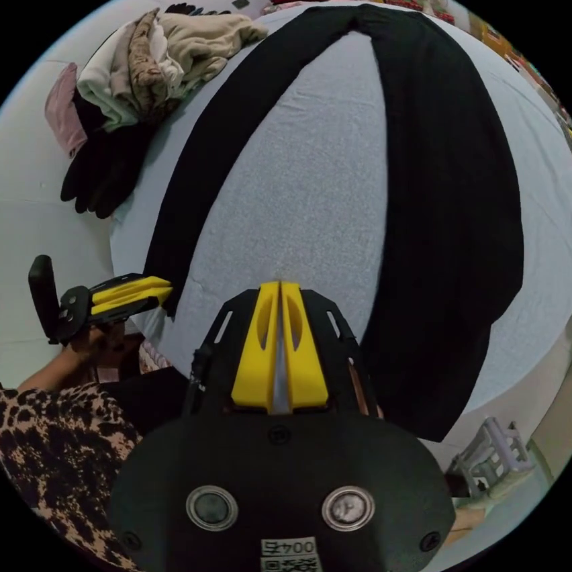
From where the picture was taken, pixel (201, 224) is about 244 mm away.
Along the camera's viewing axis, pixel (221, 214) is 229 mm out.
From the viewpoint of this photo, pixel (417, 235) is 151 mm away.
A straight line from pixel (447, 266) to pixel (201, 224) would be 303 mm long.
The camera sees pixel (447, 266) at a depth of 138 mm.
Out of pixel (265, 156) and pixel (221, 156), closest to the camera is pixel (265, 156).
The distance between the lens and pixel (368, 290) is 160 mm.
